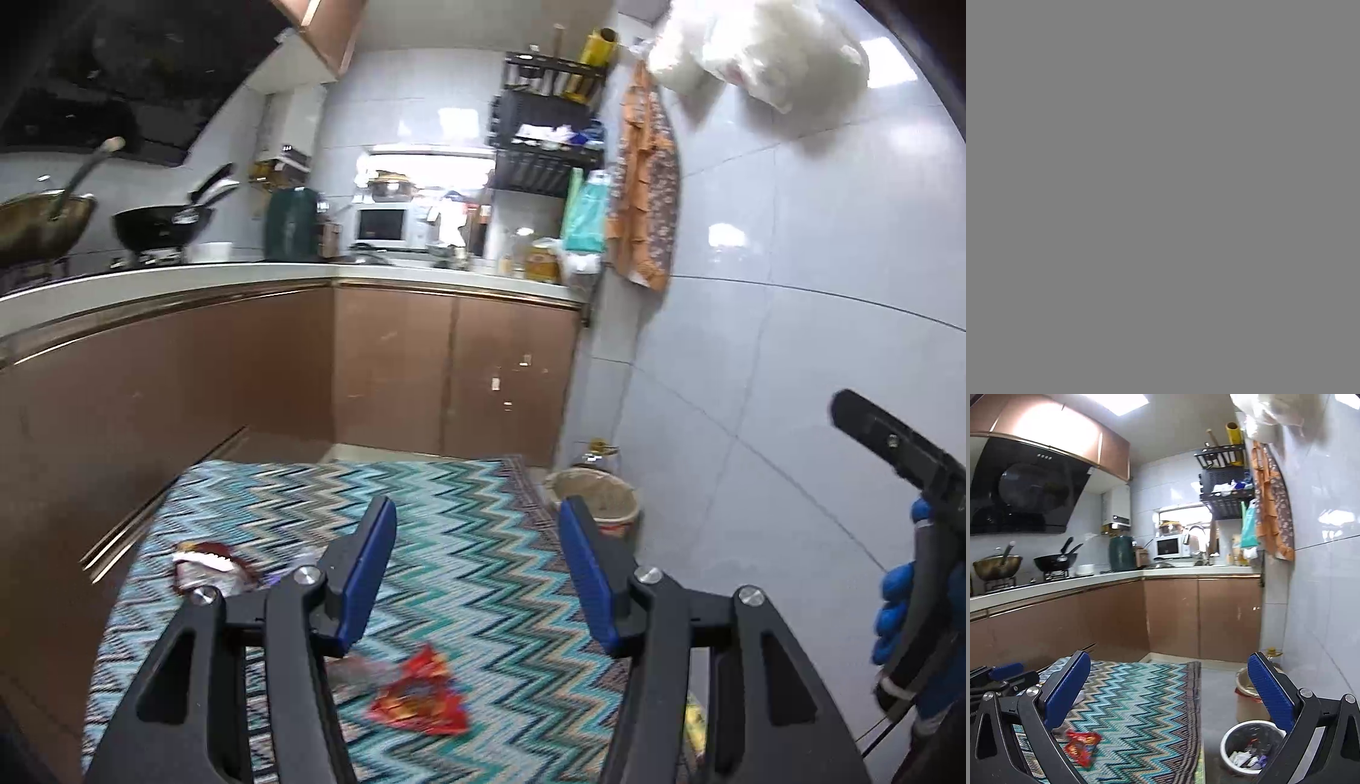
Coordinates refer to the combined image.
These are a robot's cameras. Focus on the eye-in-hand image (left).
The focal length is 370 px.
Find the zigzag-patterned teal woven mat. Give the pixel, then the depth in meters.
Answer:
(471,494), 0.576 meters

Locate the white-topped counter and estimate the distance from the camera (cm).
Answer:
[289, 280], 89.8 cm

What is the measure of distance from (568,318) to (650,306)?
33.4cm

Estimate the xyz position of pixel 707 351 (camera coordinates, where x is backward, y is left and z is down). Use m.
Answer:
(-0.712, -0.517, -0.121)

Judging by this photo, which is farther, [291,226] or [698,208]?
[291,226]

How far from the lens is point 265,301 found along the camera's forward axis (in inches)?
31.29

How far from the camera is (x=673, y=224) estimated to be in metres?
0.834

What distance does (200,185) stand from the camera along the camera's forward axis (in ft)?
1.754

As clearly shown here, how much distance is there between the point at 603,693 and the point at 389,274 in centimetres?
130.5

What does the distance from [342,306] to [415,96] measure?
4.351ft

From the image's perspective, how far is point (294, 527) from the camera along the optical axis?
435 mm

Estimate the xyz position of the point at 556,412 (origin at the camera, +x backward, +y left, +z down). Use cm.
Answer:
(-141.4, -30.5, 2.7)

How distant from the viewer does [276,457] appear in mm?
964

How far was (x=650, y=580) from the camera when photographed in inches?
2.89

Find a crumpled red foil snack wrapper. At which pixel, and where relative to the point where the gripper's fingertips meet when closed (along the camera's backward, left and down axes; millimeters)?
(423, 693), offset (-102, 44, 200)

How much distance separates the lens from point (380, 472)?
1.941 ft

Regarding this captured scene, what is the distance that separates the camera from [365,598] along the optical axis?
0.080 metres

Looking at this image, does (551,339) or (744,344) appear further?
(551,339)

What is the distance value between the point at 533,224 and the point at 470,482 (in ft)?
5.020

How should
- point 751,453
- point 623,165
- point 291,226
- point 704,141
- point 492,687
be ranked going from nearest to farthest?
point 492,687, point 751,453, point 704,141, point 623,165, point 291,226
